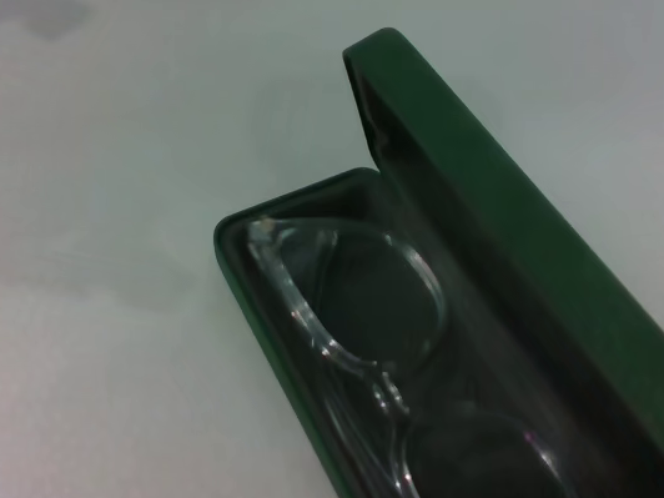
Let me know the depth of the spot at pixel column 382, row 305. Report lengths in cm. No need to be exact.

approximately 24 centimetres

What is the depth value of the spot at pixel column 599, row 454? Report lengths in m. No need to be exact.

approximately 0.20 metres

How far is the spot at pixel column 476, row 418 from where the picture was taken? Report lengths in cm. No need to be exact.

approximately 22 centimetres

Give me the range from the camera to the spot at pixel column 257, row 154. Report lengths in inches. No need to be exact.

approximately 11 inches

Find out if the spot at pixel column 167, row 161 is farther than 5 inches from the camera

yep

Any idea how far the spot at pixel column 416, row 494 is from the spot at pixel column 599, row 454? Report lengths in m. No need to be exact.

approximately 0.05 metres

